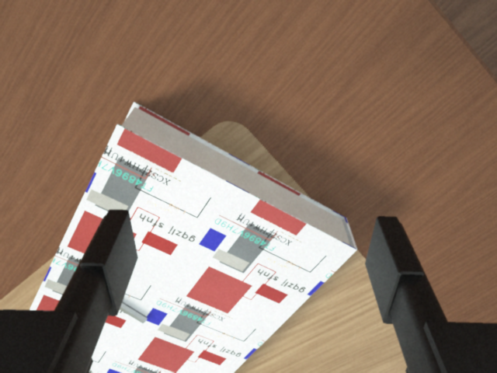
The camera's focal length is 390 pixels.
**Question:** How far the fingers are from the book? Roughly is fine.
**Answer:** 10 cm

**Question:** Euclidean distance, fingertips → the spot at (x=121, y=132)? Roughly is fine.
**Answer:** 9 cm

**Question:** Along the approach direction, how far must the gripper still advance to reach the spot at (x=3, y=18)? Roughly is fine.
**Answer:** 10 cm

